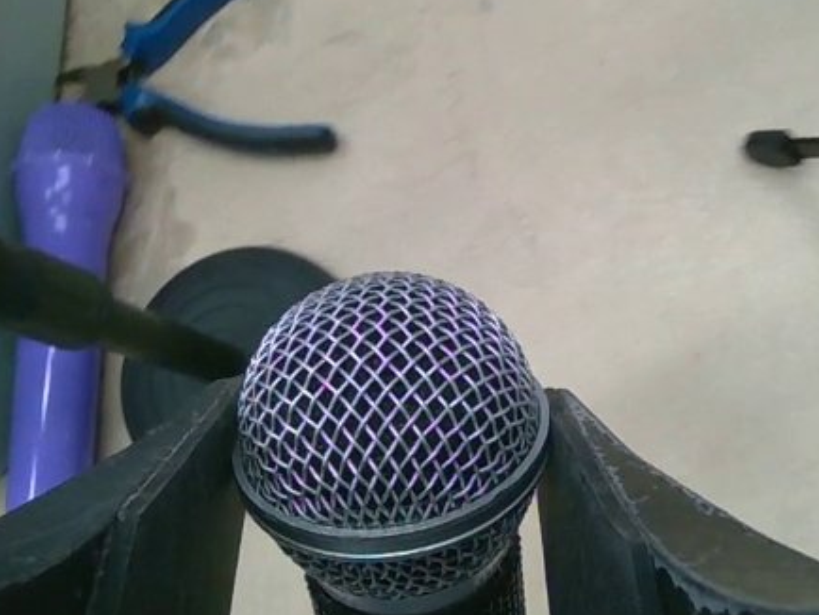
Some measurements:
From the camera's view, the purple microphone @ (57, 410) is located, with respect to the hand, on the left.
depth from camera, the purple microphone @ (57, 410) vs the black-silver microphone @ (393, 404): farther
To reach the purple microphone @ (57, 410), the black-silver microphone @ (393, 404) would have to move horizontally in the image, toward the left.
